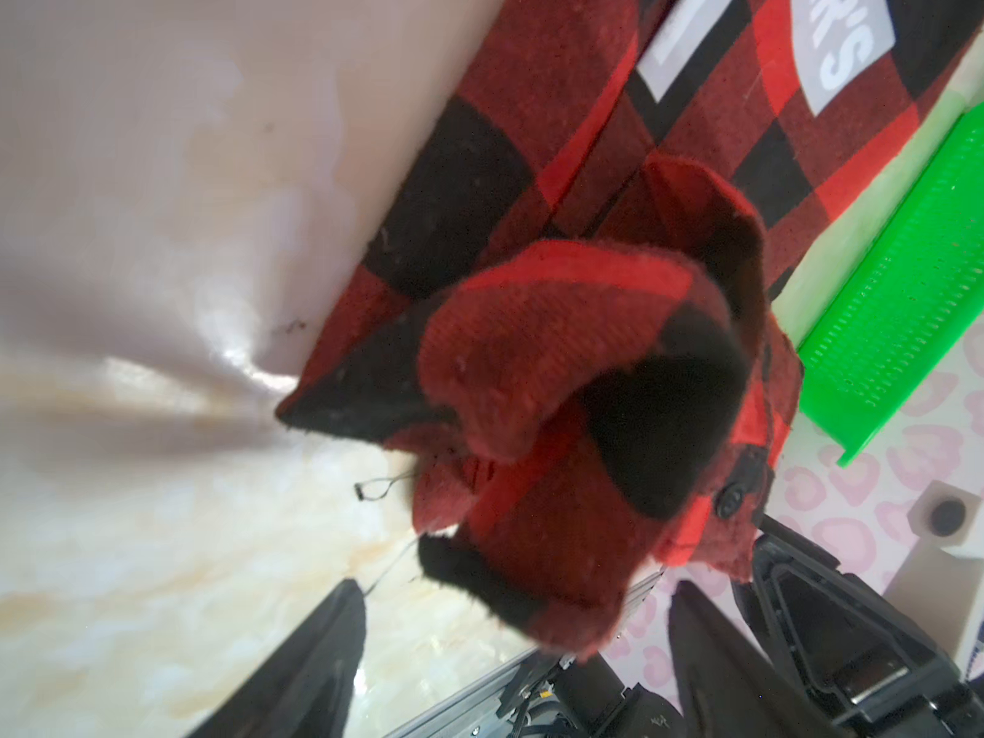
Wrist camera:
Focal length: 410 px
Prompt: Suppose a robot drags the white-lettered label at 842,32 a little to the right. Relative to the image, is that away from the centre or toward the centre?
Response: away from the centre

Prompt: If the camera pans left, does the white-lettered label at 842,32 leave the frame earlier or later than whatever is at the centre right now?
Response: earlier

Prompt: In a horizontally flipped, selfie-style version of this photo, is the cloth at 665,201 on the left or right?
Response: left

